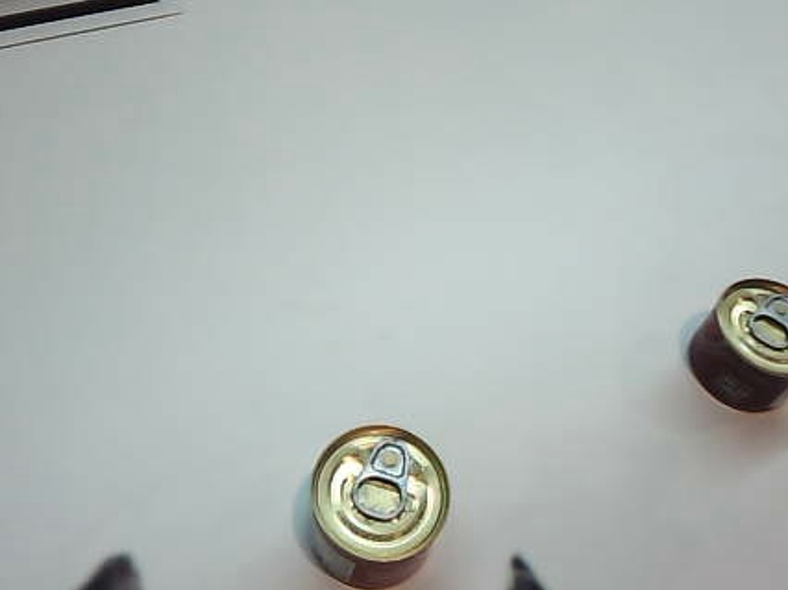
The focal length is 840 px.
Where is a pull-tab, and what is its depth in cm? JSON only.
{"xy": [381, 483], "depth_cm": 32.2}
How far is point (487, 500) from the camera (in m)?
0.371
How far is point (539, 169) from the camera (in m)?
0.504
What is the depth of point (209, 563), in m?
0.341
